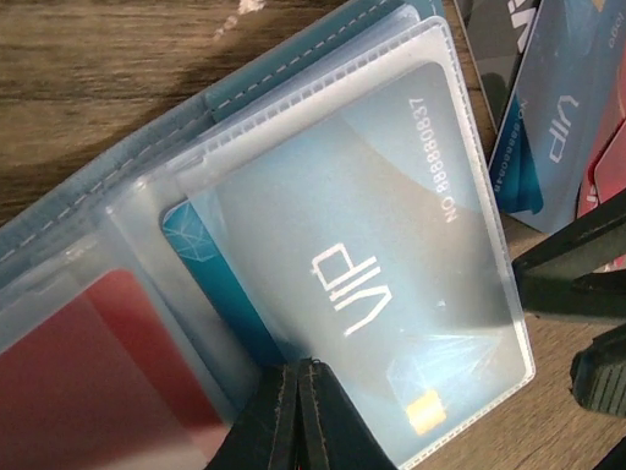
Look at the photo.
**Question:** Estimate depth: the spot at pixel <498, 163>. (in cm) Leave out the unit.
**Answer:** 13.3

**Question:** Say whether the spot at pixel <60, 173> sits closer to the lens than the spot at pixel <406, 12> does. Yes or no?
**Answer:** Yes

**Question:** Could you estimate how far the spot at pixel <455, 37> is from the camera, in cm? Leave out the unit.
**Answer:** 11.4

**Question:** what's the real distance the spot at pixel <455, 37> to the spot at pixel <230, 388>
(in cm) Leave out the unit.
**Answer:** 9.3

**Question:** what is distance of the spot at pixel <312, 180> to the camera
(in cm) Leave out the unit.
**Answer:** 7.9

**Question:** Which object has the greater depth, the spot at pixel <230, 388> or the spot at pixel <506, 187>?
**Answer:** spot at pixel <506, 187>

